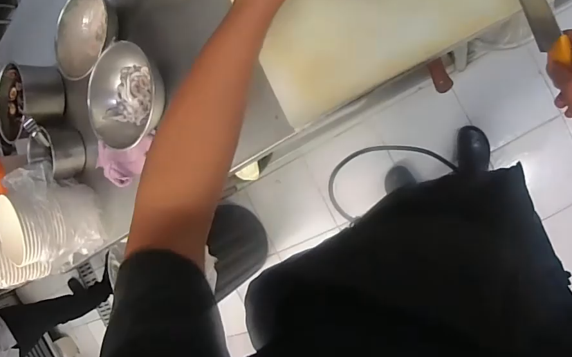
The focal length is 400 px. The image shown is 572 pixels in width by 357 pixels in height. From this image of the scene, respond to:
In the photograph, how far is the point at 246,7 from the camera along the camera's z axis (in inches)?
12.82

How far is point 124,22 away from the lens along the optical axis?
0.65m

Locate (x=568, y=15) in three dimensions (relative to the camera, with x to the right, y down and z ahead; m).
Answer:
(0.889, -0.504, 0.931)

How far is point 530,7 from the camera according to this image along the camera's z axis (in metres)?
0.33

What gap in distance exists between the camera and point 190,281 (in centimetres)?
28.7

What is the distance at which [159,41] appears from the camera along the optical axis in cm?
65.2

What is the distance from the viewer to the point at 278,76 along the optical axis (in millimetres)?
474

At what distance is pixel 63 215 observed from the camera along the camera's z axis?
639mm

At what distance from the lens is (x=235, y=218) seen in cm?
154.9

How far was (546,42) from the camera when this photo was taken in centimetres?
33.2
